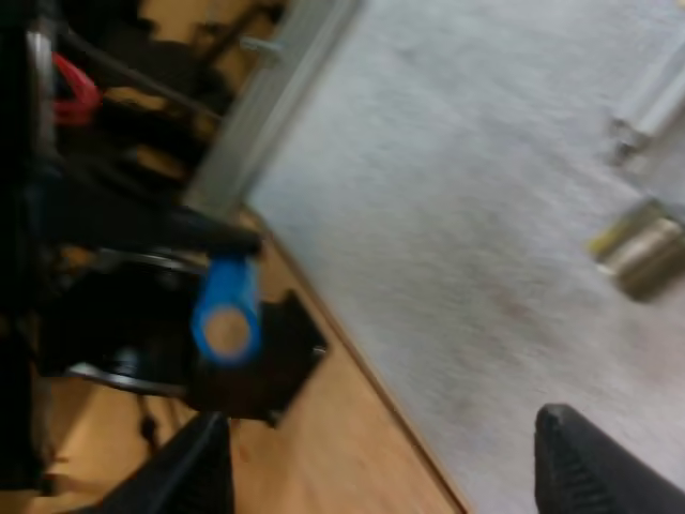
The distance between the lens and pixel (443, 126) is 18.9 inches.
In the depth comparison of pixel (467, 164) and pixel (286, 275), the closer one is pixel (467, 164).
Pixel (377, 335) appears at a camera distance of 18.9 inches.
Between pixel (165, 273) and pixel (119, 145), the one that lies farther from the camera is pixel (119, 145).
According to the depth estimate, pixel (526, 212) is 16.2 inches from the camera.
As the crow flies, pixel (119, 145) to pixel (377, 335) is 65.9 inches.
